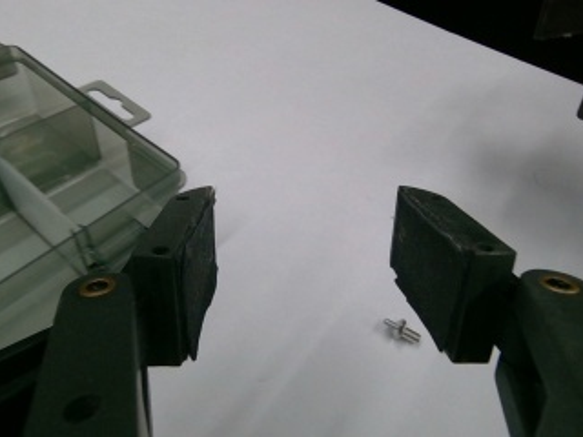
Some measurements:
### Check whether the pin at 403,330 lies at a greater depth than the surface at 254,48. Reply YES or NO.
NO

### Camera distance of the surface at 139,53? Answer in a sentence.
The surface at 139,53 lies at roughly 28.9 centimetres from the camera.

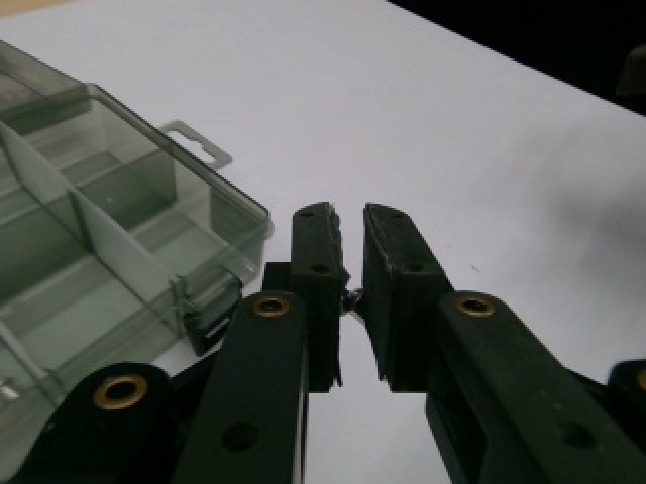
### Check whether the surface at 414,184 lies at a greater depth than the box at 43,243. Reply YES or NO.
YES

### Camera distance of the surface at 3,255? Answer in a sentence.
The surface at 3,255 lies at roughly 16.5 centimetres from the camera.

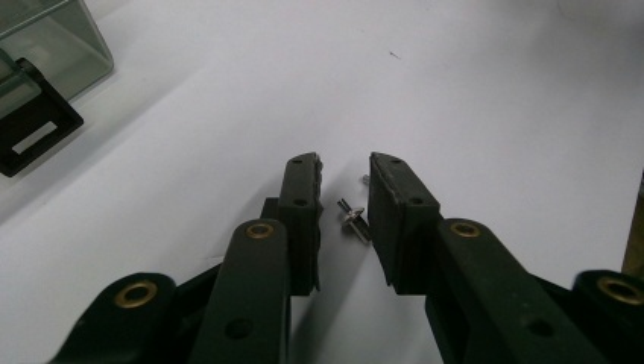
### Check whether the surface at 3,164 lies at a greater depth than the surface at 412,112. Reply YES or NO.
NO

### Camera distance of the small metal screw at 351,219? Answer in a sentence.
The small metal screw at 351,219 lies at roughly 11.1 centimetres from the camera.

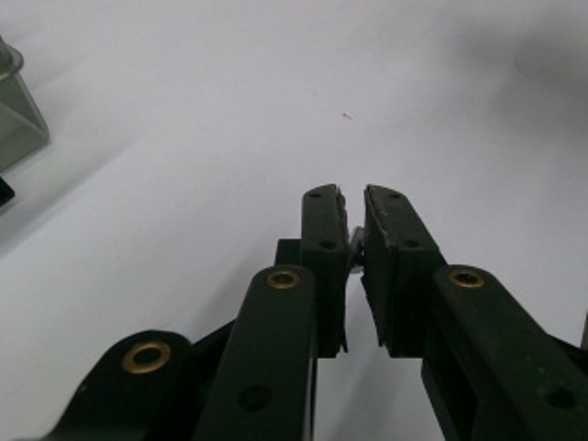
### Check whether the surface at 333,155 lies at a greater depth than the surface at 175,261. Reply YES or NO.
YES

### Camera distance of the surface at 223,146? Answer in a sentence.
The surface at 223,146 lies at roughly 16.1 centimetres from the camera.

